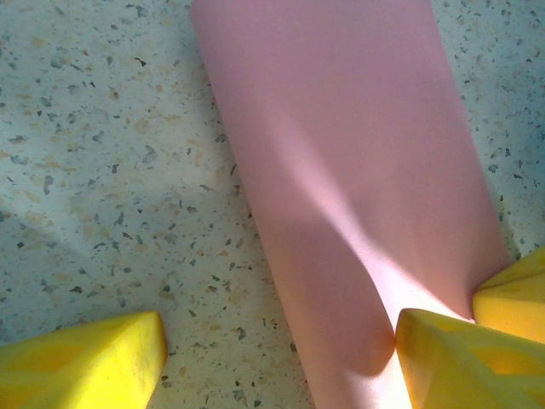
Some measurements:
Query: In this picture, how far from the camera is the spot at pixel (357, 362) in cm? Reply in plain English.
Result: Maybe 9.4 cm.
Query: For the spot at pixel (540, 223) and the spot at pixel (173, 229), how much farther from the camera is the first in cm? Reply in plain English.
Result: About 3.4 cm further away.
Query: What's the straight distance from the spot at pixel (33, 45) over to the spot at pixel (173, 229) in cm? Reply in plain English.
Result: They're about 6.3 cm apart.
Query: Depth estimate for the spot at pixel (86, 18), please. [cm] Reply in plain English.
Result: Maybe 9.3 cm.
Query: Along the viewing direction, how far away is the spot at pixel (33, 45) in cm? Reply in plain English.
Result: Close to 9.0 cm.
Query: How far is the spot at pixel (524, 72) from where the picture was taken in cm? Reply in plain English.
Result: I'd say 13.2 cm.
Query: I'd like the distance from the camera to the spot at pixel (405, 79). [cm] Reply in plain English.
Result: I'd estimate 11.3 cm.
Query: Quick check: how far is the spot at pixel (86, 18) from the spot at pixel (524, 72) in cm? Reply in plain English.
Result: That's roughly 15.9 cm.
